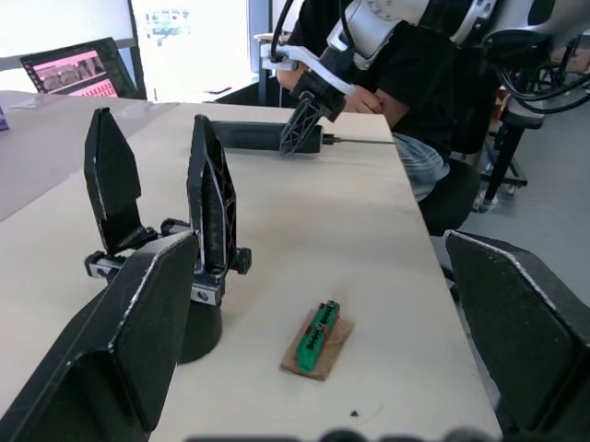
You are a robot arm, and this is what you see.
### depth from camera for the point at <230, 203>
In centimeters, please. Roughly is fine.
17 cm

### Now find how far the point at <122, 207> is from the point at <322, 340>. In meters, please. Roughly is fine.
0.13 m

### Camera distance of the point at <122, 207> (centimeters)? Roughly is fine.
19 cm

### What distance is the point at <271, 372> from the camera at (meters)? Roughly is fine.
0.21 m

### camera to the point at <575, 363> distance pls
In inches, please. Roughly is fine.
2 in

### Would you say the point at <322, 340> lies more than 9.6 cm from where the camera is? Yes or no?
Yes

